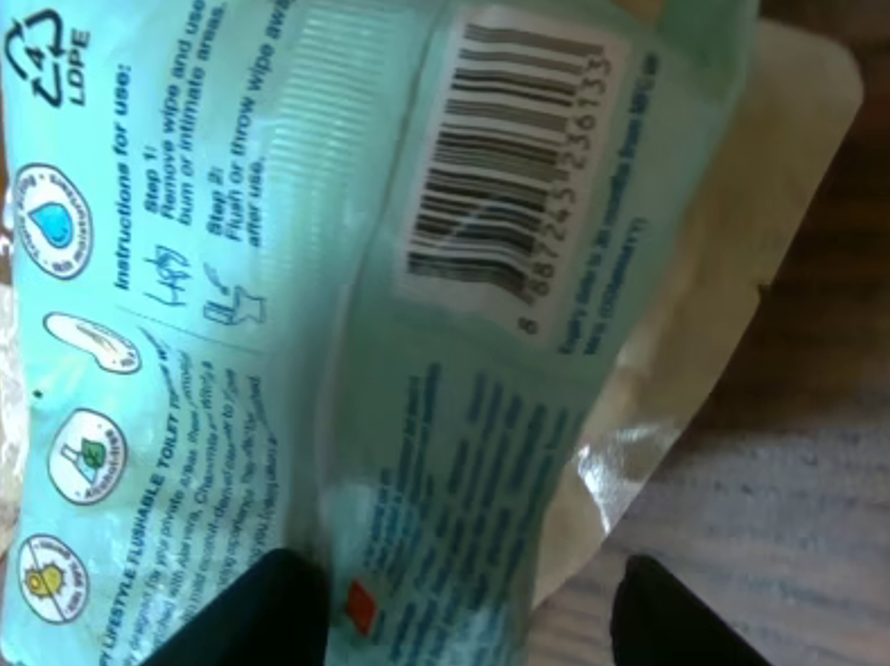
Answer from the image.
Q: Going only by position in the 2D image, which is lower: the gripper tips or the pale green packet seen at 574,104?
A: the gripper tips
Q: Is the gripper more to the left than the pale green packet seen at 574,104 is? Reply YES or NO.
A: YES
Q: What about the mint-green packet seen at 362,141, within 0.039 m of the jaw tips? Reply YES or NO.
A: NO
